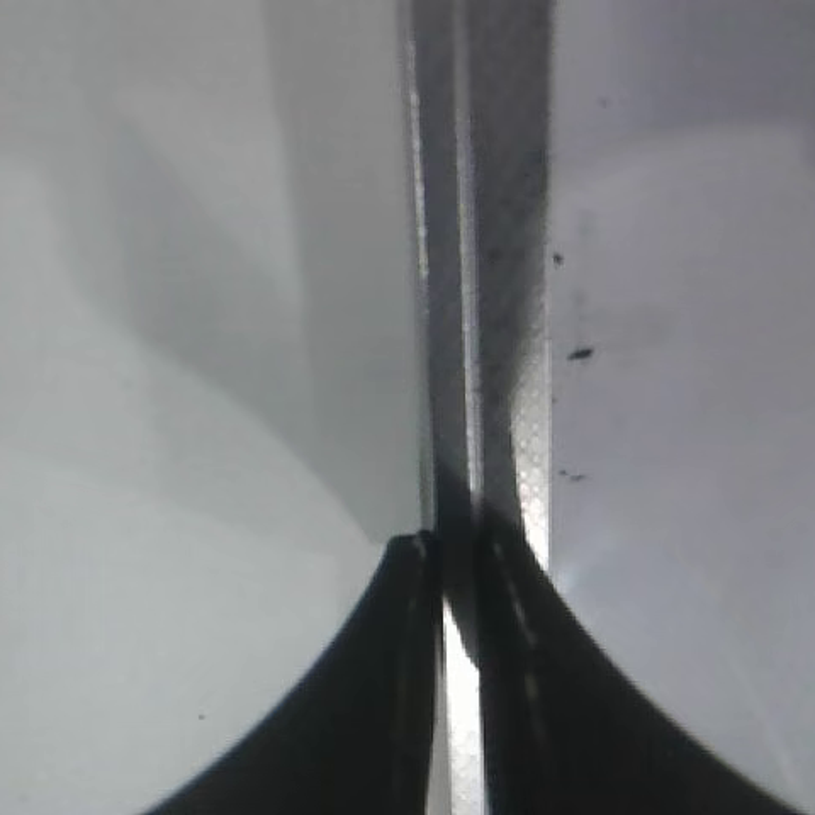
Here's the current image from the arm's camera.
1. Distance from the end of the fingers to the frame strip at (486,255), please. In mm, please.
Around 53 mm, I'd say.
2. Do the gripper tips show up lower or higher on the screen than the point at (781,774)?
In the image, the gripper tips appear higher than the point at (781,774).
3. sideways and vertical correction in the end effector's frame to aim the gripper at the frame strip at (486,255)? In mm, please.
The gripper should go 3 mm to the right and 52 mm up.
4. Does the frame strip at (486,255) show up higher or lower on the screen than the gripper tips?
In the frame, the frame strip at (486,255) appears higher than the gripper tips.
